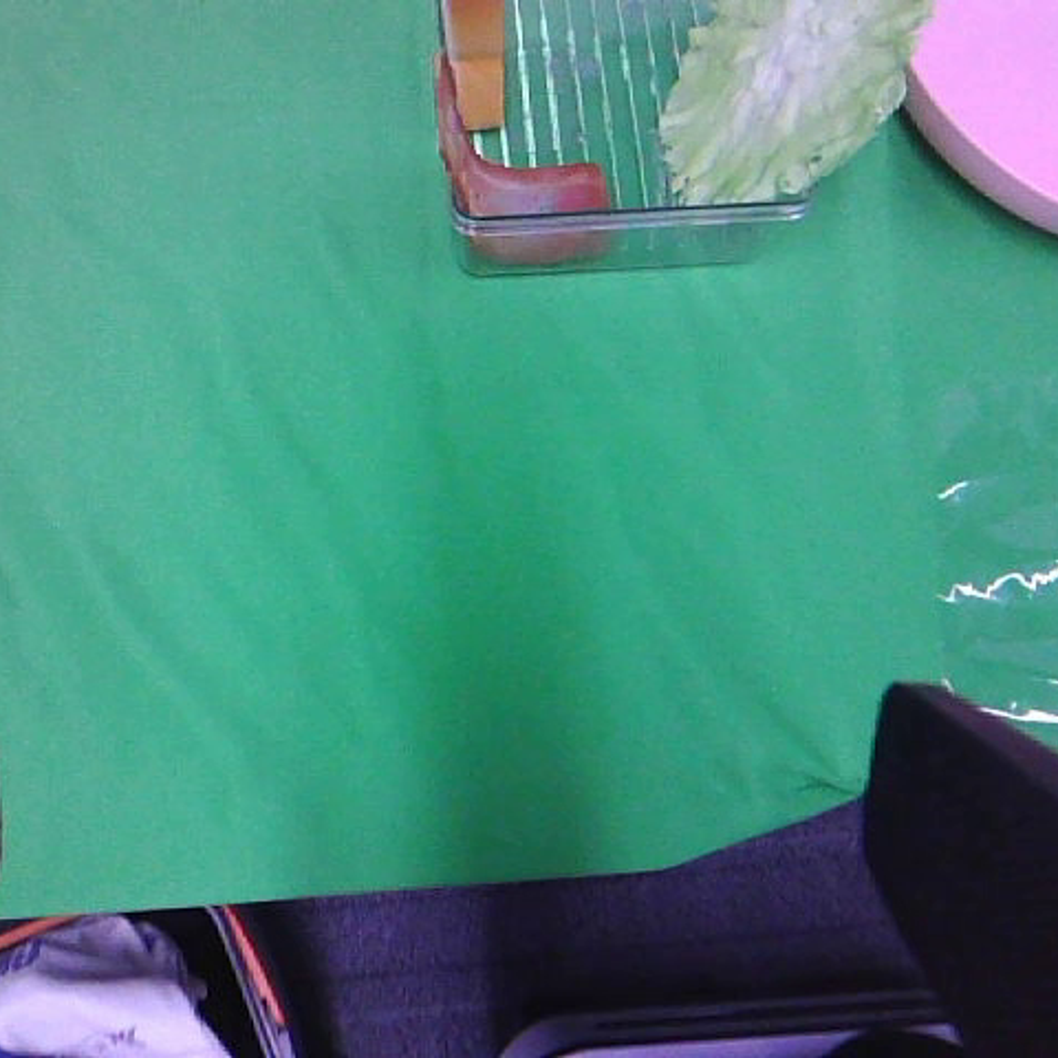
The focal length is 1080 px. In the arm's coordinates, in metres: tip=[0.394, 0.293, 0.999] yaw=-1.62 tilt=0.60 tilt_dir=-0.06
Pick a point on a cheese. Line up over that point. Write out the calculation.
Cheese: at (470, 82)
Spot straight below the gripper: (402, 749)
Gap right in the image ≈ 0.021 m
Gap up in the image ≈ 0.243 m
Image right, in the arm's axes = (cos(yaw), sin(yaw)) = (cos(-1.62), sin(-1.62)) = (-0.049, -0.999)
Image up, in the arm's axes = (-sin(yaw), cos(yaw)) = (0.999, -0.049)
Move = gap right · image right + gap up · image up = 0.021 · (-0.049, -0.999) + 0.243 · (0.999, -0.049) = (0.242, -0.033) m
Goal = tip + move = (0.394, 0.293) + (0.242, -0.033) = (0.636, 0.260) m
Length of the move = √(0.242² + (-0.033)²) = 0.244 m
Lined up before the move (within 0.02 m)? 0.244 ≥ 0.02, so no
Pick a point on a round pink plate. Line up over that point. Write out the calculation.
Round pink plate: at (1023, 87)
Spot straight below the gripper: (402, 749)
Gap right in the image ≈ 0.242 m
Gap up in the image ≈ 0.259 m
Image right, in the arm's axes = (cos(yaw), sin(yaw)) = (cos(-1.62), sin(-1.62)) = (-0.049, -0.999)
Image up, in the arm's axes = (-sin(yaw), cos(yaw)) = (0.999, -0.049)
Move = gap right · image right + gap up · image up = 0.242 · (-0.049, -0.999) + 0.259 · (0.999, -0.049) = (0.247, -0.254) m
Goal = tip + move = (0.394, 0.293) + (0.247, -0.254) = (0.641, 0.039) m
Length of the move = √(0.247² + (-0.254)²) = 0.354 m
Lined up before the move (within 0.02 m)? 0.354 ≥ 0.02, so no
